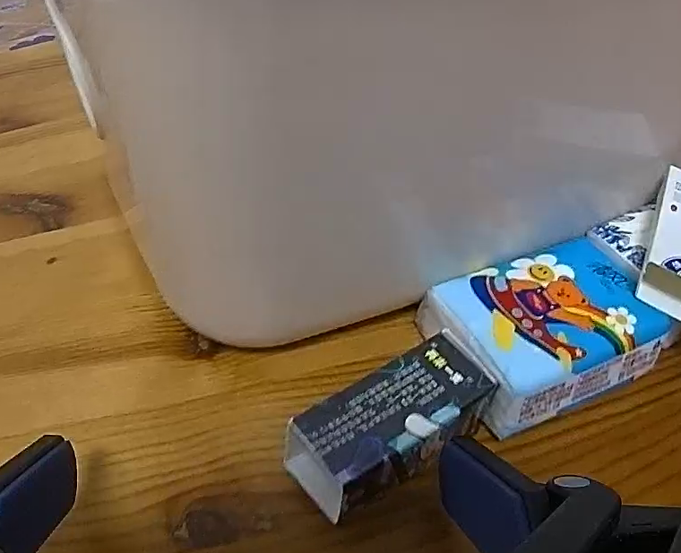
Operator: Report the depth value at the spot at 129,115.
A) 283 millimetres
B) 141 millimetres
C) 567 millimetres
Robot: B
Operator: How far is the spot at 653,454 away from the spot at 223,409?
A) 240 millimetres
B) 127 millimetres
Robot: B
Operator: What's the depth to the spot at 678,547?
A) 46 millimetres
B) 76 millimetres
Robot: B
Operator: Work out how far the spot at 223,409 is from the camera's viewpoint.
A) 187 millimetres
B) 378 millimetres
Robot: A
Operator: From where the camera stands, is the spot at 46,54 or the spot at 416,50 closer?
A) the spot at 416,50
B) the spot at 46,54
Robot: A
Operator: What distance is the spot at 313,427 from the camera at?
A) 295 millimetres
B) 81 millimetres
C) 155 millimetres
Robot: C
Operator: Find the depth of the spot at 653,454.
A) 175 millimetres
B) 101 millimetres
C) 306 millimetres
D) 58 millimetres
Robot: A
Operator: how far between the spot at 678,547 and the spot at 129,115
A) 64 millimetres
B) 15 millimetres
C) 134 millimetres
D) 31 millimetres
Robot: C
